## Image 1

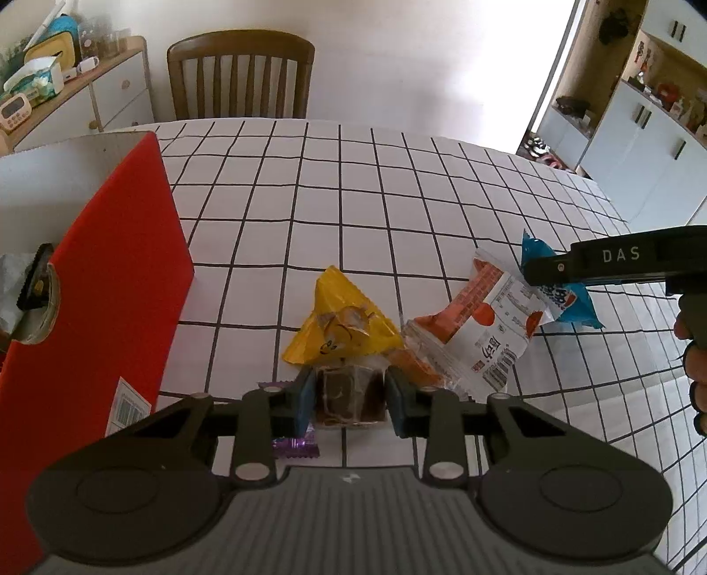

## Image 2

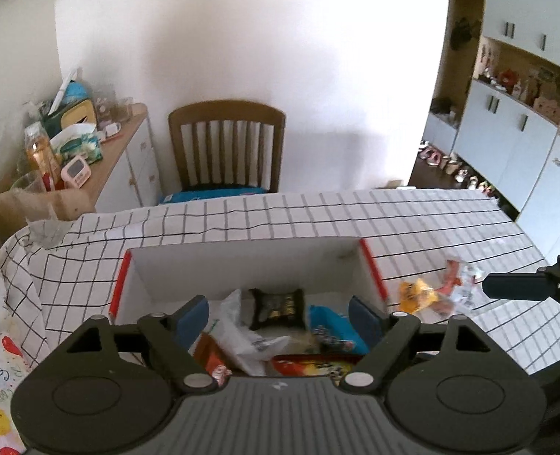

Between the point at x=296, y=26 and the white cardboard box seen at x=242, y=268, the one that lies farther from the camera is the point at x=296, y=26.
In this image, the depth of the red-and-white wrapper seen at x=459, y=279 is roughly 0.348 m.
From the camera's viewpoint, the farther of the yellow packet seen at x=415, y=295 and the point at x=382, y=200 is the point at x=382, y=200.
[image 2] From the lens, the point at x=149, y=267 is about 0.290 m away.
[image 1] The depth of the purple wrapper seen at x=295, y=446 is 0.144 m.
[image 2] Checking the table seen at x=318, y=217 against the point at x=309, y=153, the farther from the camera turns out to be the point at x=309, y=153.
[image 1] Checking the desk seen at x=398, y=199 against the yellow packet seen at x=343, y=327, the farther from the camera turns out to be the desk.
